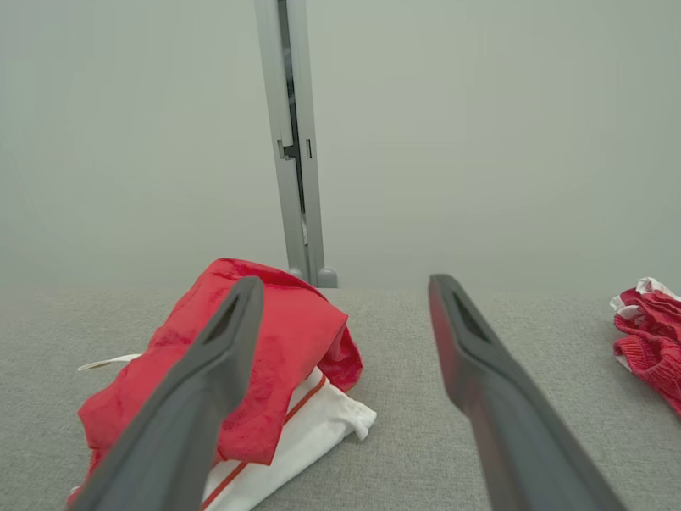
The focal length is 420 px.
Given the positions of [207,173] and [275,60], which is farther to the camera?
[207,173]

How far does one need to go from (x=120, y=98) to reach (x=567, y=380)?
836mm

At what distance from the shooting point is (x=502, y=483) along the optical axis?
2.60 inches

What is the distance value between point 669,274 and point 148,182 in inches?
39.88

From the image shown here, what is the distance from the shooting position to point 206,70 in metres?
0.733

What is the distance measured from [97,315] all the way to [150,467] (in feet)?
1.575

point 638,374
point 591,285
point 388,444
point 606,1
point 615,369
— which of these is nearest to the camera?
point 388,444

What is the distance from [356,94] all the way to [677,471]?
2.117 feet

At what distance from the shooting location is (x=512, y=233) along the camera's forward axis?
783 millimetres

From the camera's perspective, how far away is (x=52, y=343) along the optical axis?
41.6cm

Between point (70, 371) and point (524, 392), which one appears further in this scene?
point (70, 371)

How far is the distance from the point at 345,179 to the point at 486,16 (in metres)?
0.344

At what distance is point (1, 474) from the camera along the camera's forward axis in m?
0.275

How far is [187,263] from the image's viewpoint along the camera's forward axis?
0.897 metres

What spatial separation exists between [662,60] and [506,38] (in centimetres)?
24.3

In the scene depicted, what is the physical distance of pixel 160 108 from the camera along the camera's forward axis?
0.770m

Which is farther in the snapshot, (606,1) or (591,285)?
(591,285)

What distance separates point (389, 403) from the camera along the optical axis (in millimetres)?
318

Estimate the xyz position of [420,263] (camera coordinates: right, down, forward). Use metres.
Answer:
(0.158, 0.016, 0.830)

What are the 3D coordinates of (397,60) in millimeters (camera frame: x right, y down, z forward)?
(95, -322, 691)

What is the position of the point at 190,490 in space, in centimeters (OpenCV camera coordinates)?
(-2.4, 3.7, 6.5)

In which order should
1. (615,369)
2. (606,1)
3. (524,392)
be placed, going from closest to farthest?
(524,392) < (615,369) < (606,1)

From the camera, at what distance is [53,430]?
30.7 cm
